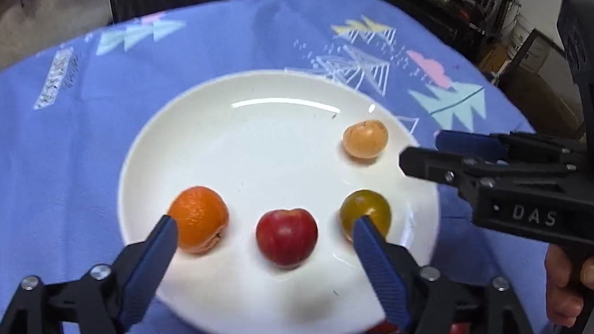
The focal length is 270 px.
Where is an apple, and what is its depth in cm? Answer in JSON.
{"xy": [287, 234], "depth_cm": 15.5}
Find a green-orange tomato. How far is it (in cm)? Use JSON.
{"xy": [364, 202], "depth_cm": 17.0}
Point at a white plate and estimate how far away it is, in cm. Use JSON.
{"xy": [258, 138], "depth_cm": 25.3}
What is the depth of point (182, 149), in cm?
23.2
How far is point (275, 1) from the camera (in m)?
0.48
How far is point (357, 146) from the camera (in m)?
0.22
